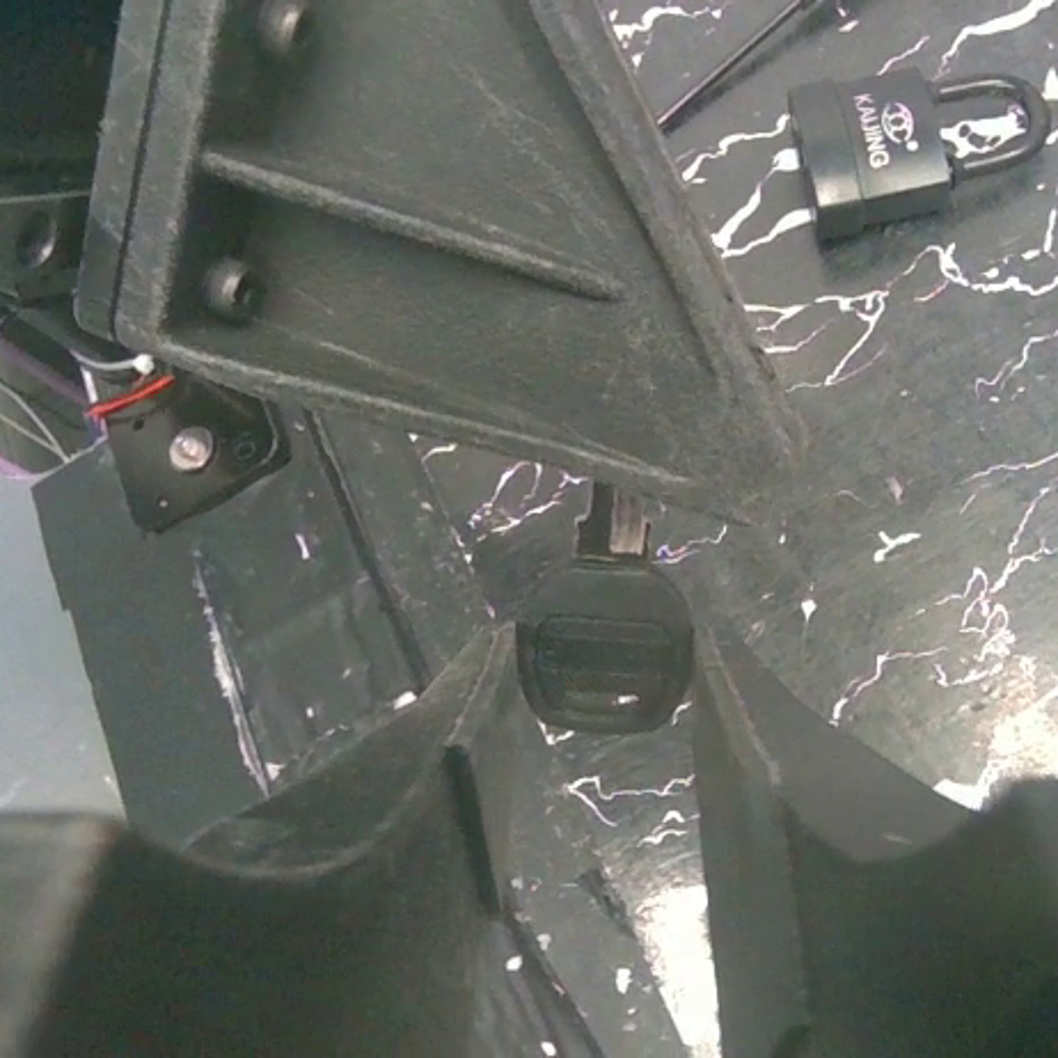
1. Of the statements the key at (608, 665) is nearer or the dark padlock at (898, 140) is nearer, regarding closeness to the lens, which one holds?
The key is nearer
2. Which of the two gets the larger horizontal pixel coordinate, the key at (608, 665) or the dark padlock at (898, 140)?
The dark padlock
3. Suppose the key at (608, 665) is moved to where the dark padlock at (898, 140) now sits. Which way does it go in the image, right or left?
Right
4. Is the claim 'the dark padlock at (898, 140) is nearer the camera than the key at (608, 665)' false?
Yes
